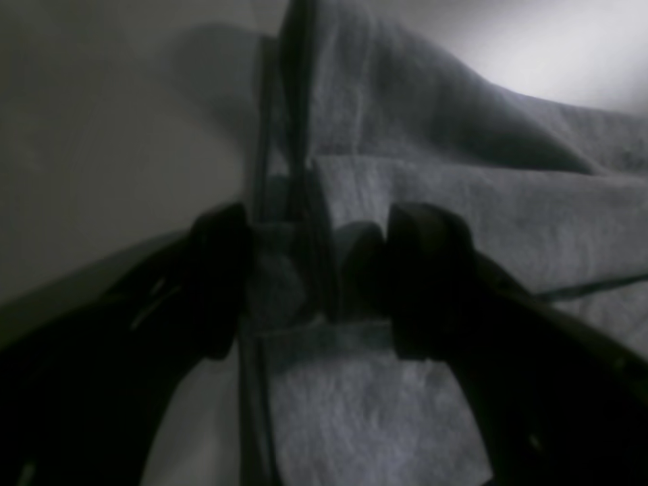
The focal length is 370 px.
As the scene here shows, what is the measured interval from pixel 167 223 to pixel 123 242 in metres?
0.01

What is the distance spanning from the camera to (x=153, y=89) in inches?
4.12

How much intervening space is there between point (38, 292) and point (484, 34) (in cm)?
18.7

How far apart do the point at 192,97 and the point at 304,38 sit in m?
0.04

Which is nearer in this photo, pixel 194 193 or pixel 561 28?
pixel 194 193

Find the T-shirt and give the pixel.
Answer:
(496, 203)

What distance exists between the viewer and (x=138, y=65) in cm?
10.3

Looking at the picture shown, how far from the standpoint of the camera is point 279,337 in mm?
107

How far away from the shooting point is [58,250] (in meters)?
0.09

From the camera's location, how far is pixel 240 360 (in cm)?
10.3

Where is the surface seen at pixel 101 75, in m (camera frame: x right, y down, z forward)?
(-0.060, -0.045, 0.100)

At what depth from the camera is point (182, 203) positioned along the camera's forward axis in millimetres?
107

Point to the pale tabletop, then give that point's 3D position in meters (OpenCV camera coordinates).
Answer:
(56, 135), at (-0.069, -0.028, 0.095)

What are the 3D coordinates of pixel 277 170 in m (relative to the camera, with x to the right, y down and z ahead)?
(-0.014, -0.021, 0.109)

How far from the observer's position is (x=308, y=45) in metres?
0.11

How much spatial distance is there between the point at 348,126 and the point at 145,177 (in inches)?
2.46

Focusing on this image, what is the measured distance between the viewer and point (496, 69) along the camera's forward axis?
160mm

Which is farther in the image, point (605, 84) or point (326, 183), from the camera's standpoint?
point (605, 84)

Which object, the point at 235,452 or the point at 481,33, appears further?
the point at 481,33
